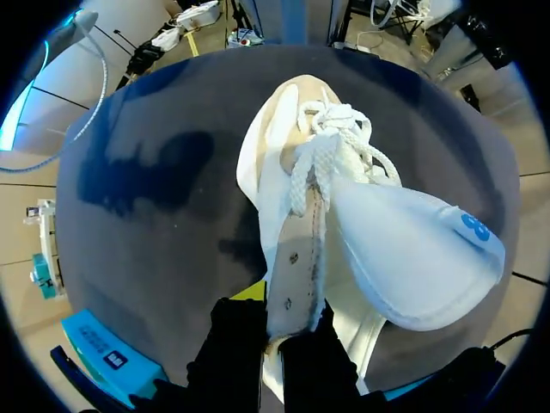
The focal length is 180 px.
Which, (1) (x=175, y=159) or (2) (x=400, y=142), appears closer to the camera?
(2) (x=400, y=142)

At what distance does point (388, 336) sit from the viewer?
18.5cm

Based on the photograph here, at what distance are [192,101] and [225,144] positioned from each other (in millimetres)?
104

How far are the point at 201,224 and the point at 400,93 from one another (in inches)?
13.68

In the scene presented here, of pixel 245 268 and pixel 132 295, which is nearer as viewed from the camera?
pixel 245 268

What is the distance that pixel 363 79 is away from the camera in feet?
0.621

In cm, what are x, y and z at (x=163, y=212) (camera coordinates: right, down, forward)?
(-15.5, 0.3, 22.4)

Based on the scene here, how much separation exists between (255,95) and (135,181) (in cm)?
22.9

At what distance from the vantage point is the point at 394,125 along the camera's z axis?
186 millimetres

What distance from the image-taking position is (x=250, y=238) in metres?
0.208

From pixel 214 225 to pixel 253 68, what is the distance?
234 millimetres

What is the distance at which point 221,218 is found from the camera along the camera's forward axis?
0.213 meters

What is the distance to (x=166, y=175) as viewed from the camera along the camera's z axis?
223mm

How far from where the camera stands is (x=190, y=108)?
21.9 centimetres

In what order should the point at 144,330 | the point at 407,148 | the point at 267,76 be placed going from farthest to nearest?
the point at 144,330, the point at 267,76, the point at 407,148

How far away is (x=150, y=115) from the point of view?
230 millimetres

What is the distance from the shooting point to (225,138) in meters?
0.212

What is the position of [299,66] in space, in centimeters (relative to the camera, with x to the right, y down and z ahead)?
(3.8, -20.8, 20.0)

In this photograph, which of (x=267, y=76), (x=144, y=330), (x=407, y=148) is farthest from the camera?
(x=144, y=330)

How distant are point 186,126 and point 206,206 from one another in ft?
0.403

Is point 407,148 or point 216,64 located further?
point 216,64

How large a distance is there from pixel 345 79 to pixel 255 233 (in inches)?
9.65

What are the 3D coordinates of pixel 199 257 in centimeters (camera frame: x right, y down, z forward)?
(-9.5, 6.1, 21.7)
